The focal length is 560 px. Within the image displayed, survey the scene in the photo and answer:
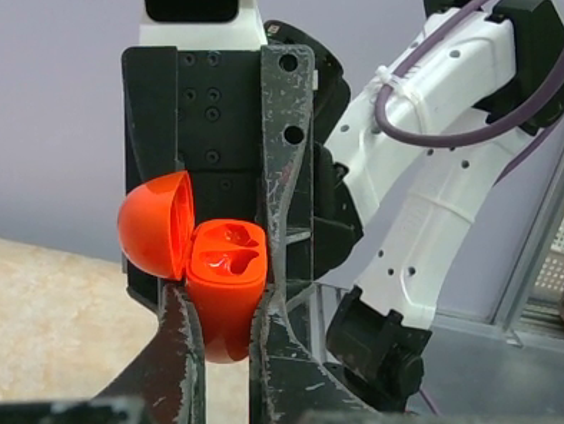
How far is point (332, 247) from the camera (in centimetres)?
35.2

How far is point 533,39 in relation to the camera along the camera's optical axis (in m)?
0.420

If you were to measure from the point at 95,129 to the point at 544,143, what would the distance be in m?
0.620

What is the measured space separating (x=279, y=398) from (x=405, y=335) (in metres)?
0.446

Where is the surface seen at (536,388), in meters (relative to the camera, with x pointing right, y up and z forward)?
(0.321, -0.225, 0.731)

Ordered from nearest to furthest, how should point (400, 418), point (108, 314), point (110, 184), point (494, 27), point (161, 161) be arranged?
point (400, 418) < point (161, 161) < point (494, 27) < point (108, 314) < point (110, 184)

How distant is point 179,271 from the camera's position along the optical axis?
149 millimetres

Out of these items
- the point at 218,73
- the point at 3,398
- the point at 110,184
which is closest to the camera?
the point at 218,73

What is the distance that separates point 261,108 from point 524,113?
0.986 feet

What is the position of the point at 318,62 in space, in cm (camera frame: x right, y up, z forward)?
(2.0, 8.3, 31.8)

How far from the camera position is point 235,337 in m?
0.137

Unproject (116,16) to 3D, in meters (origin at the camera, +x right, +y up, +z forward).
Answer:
(-0.223, 0.263, 0.740)

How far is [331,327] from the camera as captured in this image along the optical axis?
540 mm

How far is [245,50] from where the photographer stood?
23.3 cm

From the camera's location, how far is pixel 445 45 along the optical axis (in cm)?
42.1

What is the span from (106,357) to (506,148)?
1.474 ft

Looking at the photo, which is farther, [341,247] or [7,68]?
[7,68]

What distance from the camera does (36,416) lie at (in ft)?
0.108

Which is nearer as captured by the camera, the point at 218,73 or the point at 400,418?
the point at 400,418

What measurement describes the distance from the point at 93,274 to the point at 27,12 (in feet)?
1.215

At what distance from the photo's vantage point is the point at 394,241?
0.515m

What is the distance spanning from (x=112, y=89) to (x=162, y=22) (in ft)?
1.854
